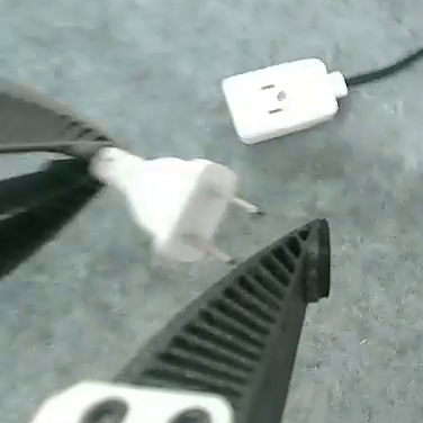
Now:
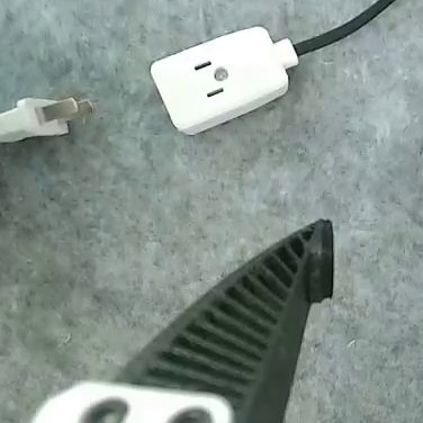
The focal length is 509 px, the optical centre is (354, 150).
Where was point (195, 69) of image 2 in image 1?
[261, 88]
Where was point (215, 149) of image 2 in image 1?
[267, 159]
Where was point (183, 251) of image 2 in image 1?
[230, 244]
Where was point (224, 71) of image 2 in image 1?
[284, 94]
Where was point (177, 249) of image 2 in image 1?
[225, 241]
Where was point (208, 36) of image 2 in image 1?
[272, 62]
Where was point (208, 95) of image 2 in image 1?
[269, 112]
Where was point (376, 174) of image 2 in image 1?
[400, 198]
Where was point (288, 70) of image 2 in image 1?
[338, 99]
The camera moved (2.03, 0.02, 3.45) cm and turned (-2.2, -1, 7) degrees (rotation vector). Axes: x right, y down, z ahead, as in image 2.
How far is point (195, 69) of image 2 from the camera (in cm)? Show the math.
Match in image 1: (261, 88)
Lens distortion: small
Without the rotation = (261, 88) rotated by (2.2, 1, -7) degrees = (262, 80)
Shift in x = 262 - 195 = 67 px
Pixels from centre = 262 - 354 = -92 px
Depth = (focal length · move right - pixels from centre · move ahead) / shift = (509 · 2.03 - (-92) · 3.45) / 67 = (1033.27 - (-317.4)) / 67 = 1350.67 / 67 = 20.2 cm
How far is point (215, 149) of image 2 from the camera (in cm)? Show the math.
Match in image 1: (267, 159)
Lens distortion: small
Without the rotation = (267, 159) rotated by (2.2, 1, -7) degrees = (277, 149)
Shift in x = 277 - 215 = 62 px
Pixels from centre = 277 - 354 = -77 px
Depth = (focal length · move right - pixels from centre · move ahead) / shift = (509 · 2.03 - (-77) · 3.45) / 62 = (1033.27 - (-265.65)) / 62 = 1298.92 / 62 = 21.0 cm
